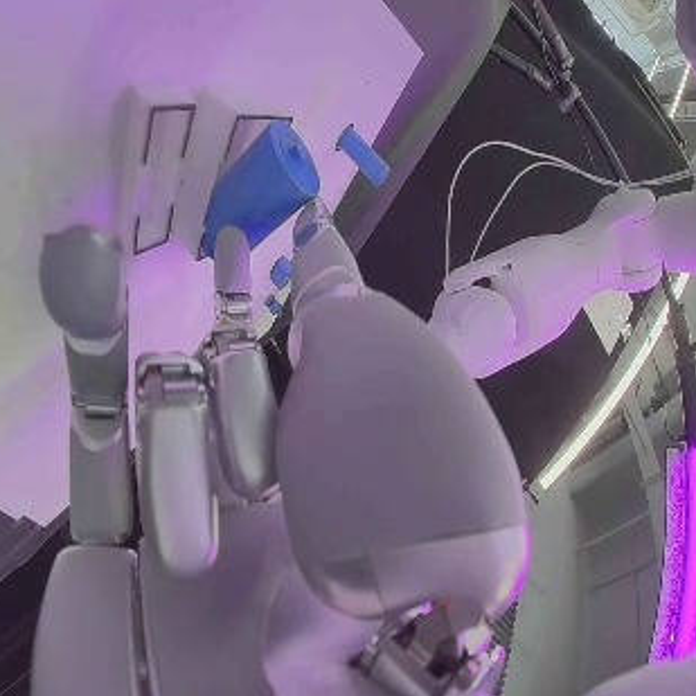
**Question:** From the camera, how far is the surface at (x=505, y=183)?
**Answer:** 24.2 in

**Question:** From the camera, how far is the surface at (x=399, y=104)?
**Answer:** 11.6 in

**Question:** From the camera, how far is the surface at (x=453, y=84)?
**Answer:** 17.4 in

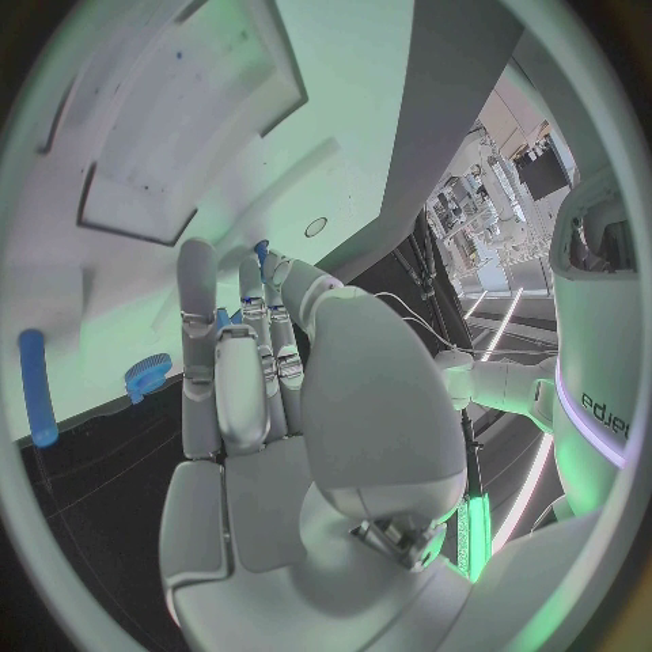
**Question:** From the camera, how far is the surface at (x=454, y=230)?
**Answer:** 104.2 in

**Question:** From the camera, how far is the surface at (x=323, y=251)?
**Answer:** 9.2 in

**Question:** From the camera, how far is the surface at (x=166, y=367)?
**Answer:** 6.7 in

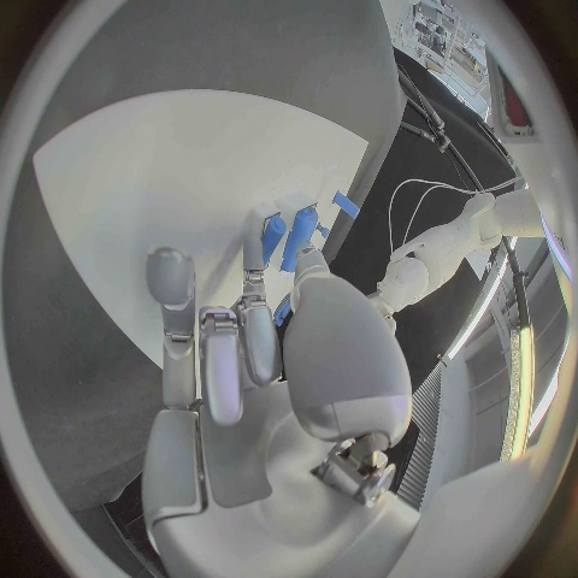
**Question:** From the camera, how far is the surface at (x=285, y=253)?
**Answer:** 6.6 in

**Question:** From the camera, how far is the surface at (x=407, y=288)?
**Answer:** 11.5 in

**Question:** From the camera, how far is the surface at (x=170, y=222)?
**Answer:** 2.7 in

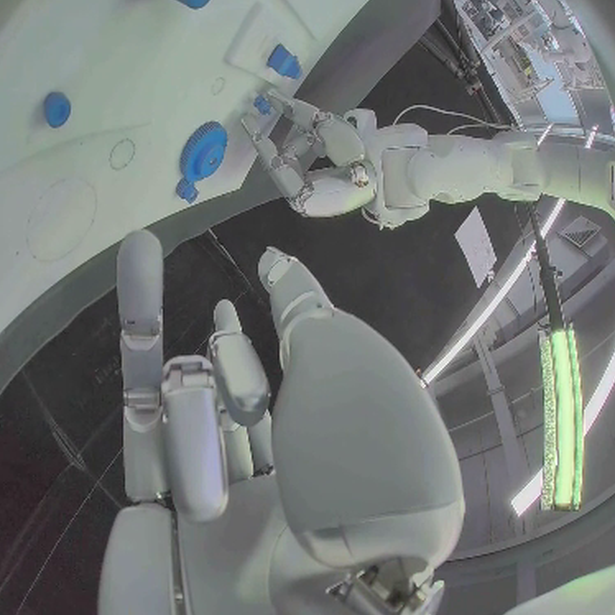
**Question:** From the camera, how far is the surface at (x=428, y=326)?
**Answer:** 41.9 in

**Question:** From the camera, how far is the surface at (x=181, y=275)?
**Answer:** 30.8 in

**Question:** From the camera, how far is the surface at (x=413, y=341)?
**Answer:** 42.2 in

